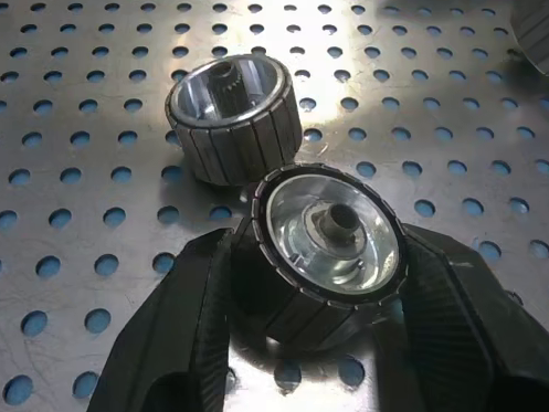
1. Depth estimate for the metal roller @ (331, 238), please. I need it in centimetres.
Approx. 9.6 cm
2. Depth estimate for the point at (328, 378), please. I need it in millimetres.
Approx. 102 mm
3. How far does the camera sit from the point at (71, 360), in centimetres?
Approx. 10.2 cm
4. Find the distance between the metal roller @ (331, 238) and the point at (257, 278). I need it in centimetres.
Approx. 1.9 cm
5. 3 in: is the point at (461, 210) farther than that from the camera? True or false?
True
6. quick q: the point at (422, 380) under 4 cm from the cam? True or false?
False
